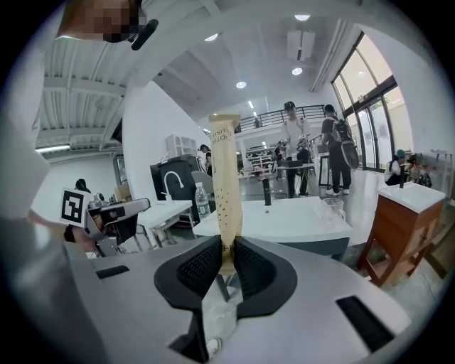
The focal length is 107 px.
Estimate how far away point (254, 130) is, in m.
5.202
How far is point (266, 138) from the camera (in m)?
5.092
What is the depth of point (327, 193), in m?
1.594
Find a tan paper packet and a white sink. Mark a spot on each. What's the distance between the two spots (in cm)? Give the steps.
Tan paper packet: at (224, 191), depth ≈ 10.2 cm
White sink: at (299, 218), depth ≈ 41.3 cm
Offset across the image ≈ 35.3 cm
Depth offset = 41.3 - 10.2 = 31.1 cm
Total distance = √(offset across the image² + depth offset²) = √(35.3² + 31.1²) = 47.0 cm
